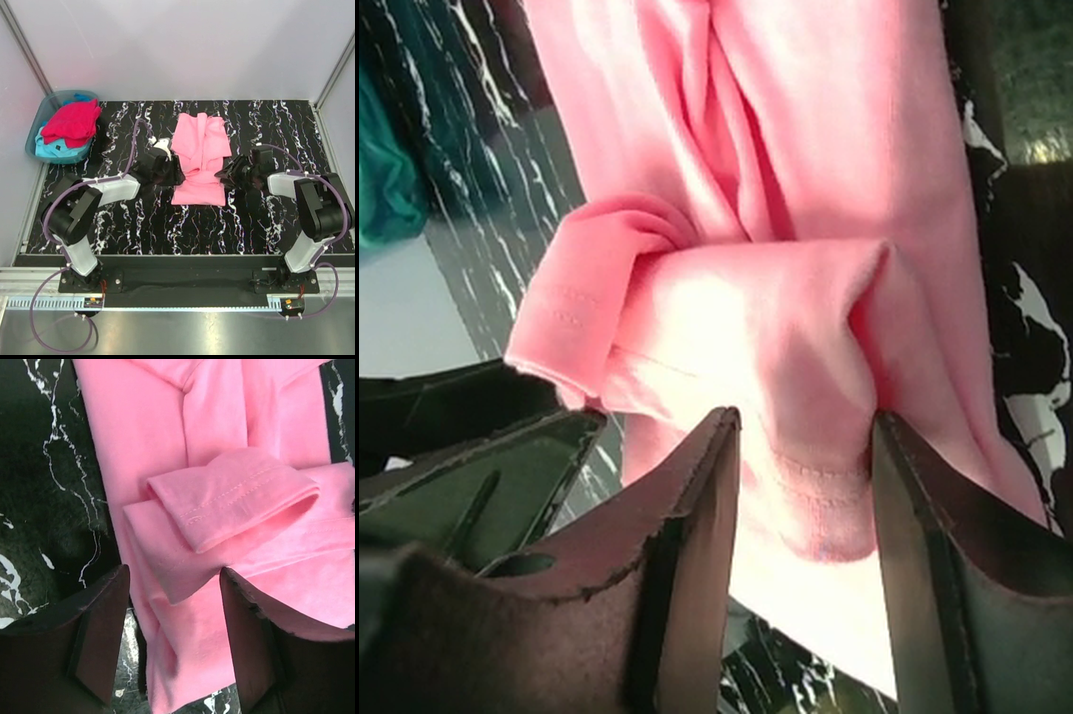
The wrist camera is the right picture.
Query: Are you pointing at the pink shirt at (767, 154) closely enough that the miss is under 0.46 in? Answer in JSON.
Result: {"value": false}
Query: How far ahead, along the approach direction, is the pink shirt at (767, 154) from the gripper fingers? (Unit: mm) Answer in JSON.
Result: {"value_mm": 62}
